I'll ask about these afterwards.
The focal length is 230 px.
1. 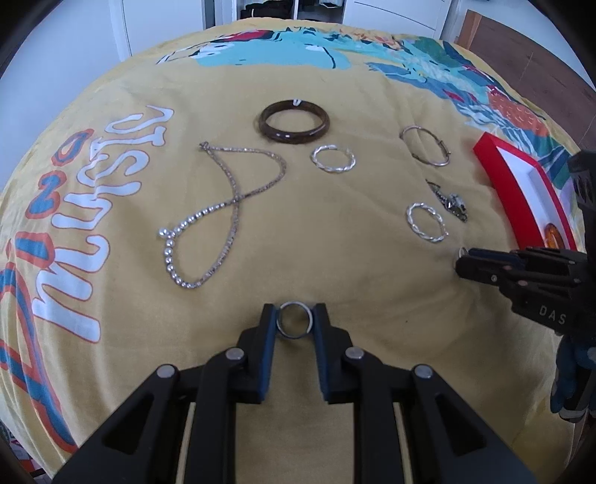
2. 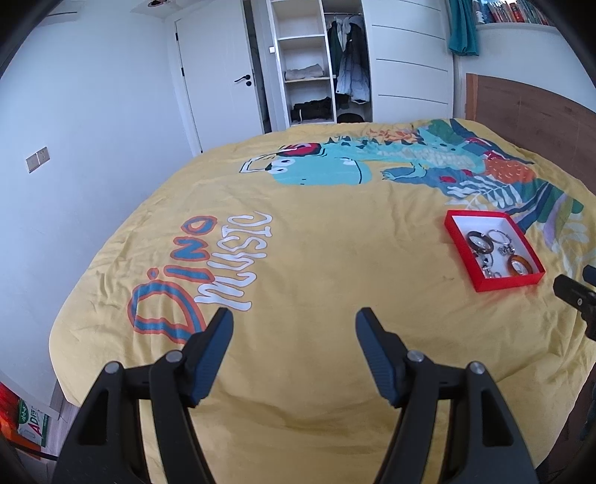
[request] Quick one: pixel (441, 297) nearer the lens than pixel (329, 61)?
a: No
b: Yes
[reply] b
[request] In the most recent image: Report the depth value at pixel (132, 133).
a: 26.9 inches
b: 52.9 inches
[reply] b
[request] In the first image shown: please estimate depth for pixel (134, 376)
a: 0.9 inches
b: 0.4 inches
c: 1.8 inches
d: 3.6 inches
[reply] d
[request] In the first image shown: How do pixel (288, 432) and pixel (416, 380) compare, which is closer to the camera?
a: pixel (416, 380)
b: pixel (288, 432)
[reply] a
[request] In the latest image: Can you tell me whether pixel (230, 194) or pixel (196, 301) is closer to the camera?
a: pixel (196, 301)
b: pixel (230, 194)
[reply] a
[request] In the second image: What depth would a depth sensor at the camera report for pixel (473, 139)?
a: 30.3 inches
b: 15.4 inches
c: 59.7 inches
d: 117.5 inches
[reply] a
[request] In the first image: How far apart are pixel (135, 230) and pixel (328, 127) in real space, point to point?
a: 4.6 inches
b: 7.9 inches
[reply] b
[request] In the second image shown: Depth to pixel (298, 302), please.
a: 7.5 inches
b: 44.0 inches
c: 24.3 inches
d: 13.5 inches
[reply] d
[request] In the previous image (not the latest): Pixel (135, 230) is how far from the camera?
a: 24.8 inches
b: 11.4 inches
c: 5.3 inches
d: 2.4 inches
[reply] c
